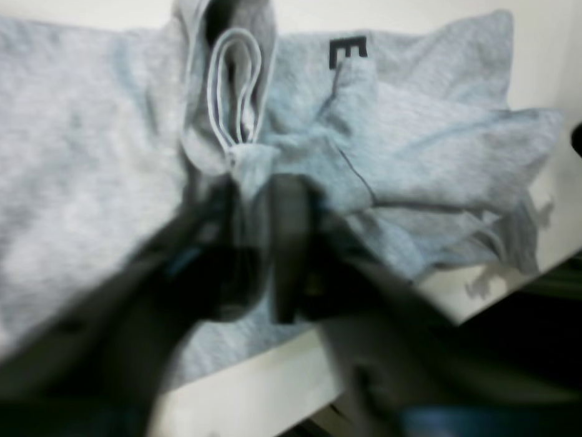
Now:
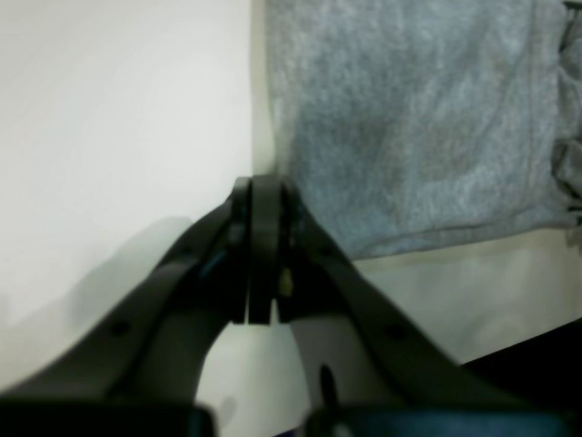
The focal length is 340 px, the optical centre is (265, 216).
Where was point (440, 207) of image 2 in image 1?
hidden
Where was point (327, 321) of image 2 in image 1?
on the gripper
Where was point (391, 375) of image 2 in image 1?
on the gripper
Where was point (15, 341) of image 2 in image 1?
out of view
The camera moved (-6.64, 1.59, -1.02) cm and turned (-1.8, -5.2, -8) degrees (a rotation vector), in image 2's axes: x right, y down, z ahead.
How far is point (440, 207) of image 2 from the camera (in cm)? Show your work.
In image 1: hidden, so can't triangulate
Depth ≈ 19.0 cm
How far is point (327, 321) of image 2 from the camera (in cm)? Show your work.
In image 1: it moves with the camera, so can't triangulate
Depth ≈ 7.8 cm
